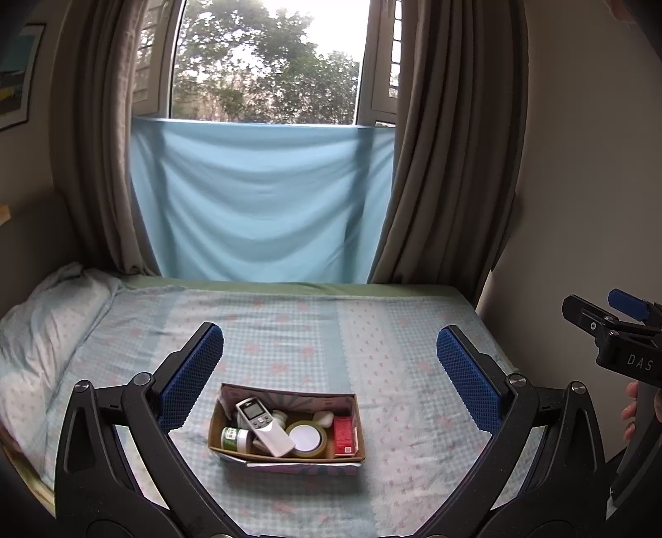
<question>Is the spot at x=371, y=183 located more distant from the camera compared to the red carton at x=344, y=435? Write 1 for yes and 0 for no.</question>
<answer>1</answer>
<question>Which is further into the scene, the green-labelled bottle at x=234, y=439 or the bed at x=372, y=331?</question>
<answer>the bed</answer>
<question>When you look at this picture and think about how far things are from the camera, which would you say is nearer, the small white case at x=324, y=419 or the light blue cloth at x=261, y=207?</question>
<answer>the small white case</answer>
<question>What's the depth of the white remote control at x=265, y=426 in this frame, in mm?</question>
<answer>about 444 mm</answer>
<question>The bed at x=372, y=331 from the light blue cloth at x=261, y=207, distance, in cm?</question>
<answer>about 67.3 cm</answer>
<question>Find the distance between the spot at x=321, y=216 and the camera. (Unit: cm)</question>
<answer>about 109.2 cm</answer>
